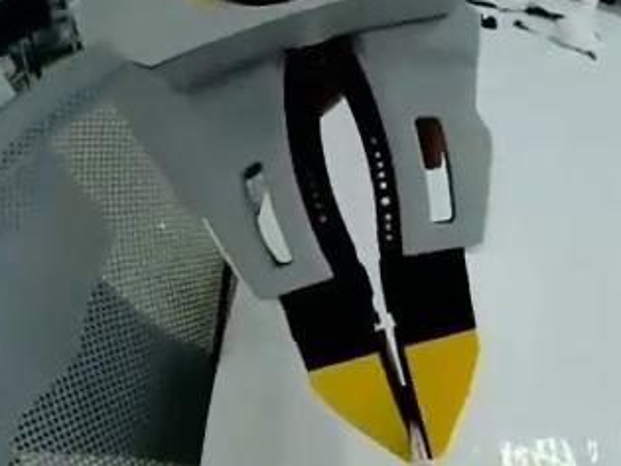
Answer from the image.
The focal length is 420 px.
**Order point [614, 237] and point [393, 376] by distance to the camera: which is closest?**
Point [393, 376] is closest.

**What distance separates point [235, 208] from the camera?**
The depth is 107 mm.

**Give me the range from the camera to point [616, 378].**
Roughly 191 mm.

